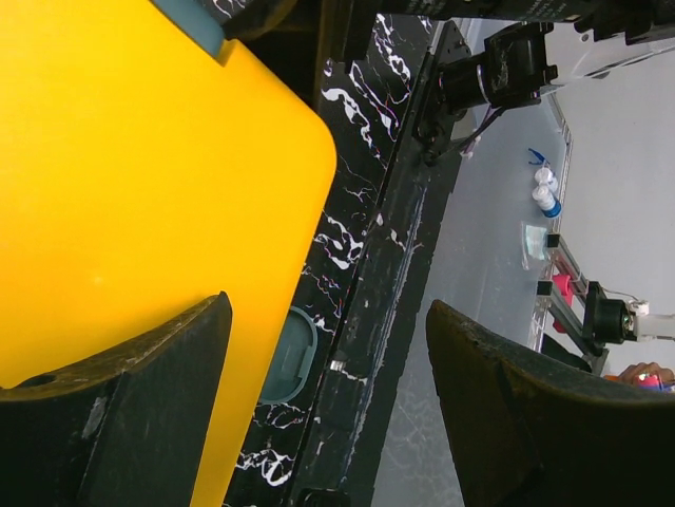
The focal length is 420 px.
Operator: What's the camera's distance to point (75, 372)?
Robot: Estimated at 8.4 centimeters.
Operator: What's the camera's distance to point (99, 481)?
Robot: Estimated at 7.1 centimeters.
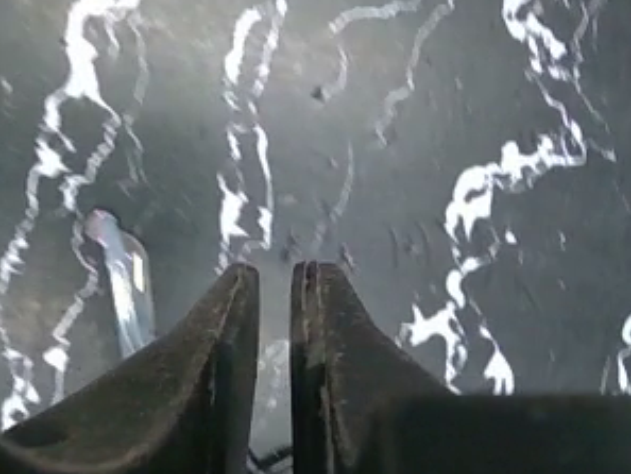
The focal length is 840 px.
Operator: What's the camera's distance to point (604, 222)?
Robot: Estimated at 33.4 centimeters.
Operator: What's the camera's distance to point (103, 247)?
Robot: Estimated at 29.5 centimeters.
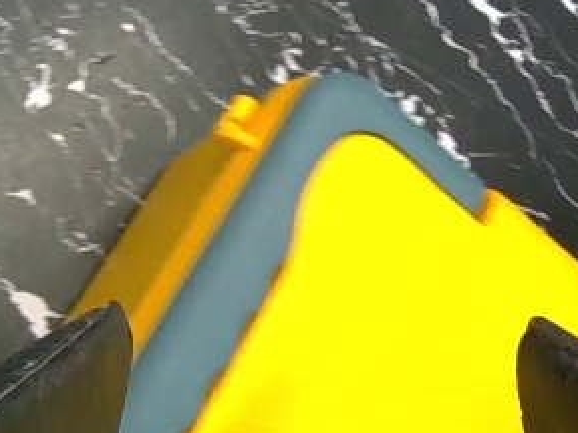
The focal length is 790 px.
Operator: What's the camera's distance to point (299, 19)?
Robot: Estimated at 43.3 centimeters.
Operator: What's the camera's distance to point (129, 206)?
Robot: Estimated at 38.2 centimeters.
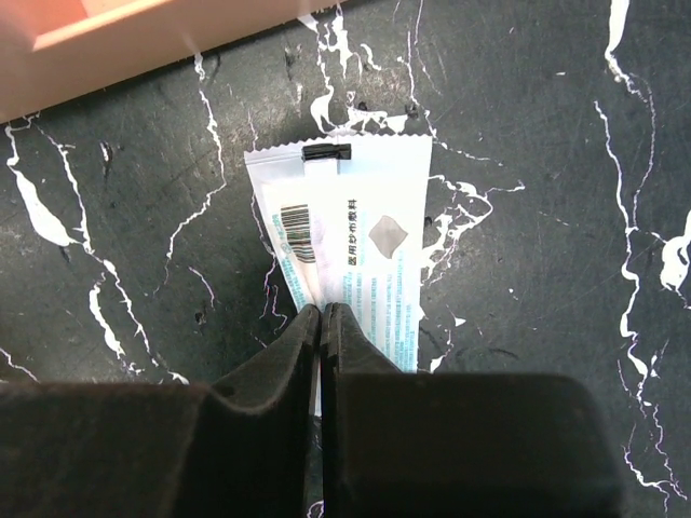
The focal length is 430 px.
Operator: What's the camera's distance to point (673, 350)?
Robot: Estimated at 16.9 centimeters.
Operator: What's the camera's distance to point (595, 367)?
Robot: Estimated at 16.8 centimeters.
